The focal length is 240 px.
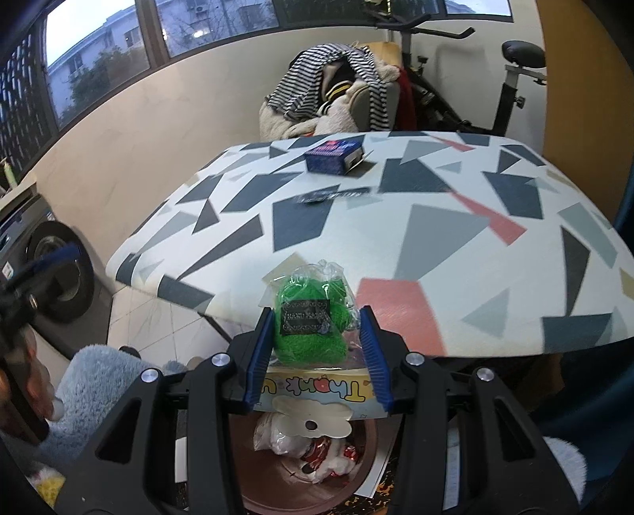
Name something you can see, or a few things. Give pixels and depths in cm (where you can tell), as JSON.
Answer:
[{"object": "brown bin", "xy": [277, 503]}, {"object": "table", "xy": [436, 246], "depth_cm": 23.9}]

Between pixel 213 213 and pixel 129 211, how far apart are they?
102.2 cm

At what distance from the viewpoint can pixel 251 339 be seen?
93 mm

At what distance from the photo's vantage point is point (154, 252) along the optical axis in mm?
364

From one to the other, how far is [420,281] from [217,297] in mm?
213

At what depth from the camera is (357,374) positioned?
0.096 m

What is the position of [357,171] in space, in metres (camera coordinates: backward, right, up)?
(-0.412, 0.070, 0.146)

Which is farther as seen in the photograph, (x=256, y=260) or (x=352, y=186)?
(x=352, y=186)

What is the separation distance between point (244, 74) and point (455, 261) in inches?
49.80

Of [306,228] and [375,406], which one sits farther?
[306,228]

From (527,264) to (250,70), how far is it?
1327 millimetres

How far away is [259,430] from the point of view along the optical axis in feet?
1.232

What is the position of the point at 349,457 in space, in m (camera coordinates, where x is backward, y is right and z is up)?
(-0.350, 0.063, -0.399)

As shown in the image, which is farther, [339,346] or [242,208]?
[242,208]

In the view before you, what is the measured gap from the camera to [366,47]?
0.735 m

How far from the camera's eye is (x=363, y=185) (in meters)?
0.367

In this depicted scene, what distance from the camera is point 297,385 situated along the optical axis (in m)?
0.099

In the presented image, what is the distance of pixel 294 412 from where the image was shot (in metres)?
0.102
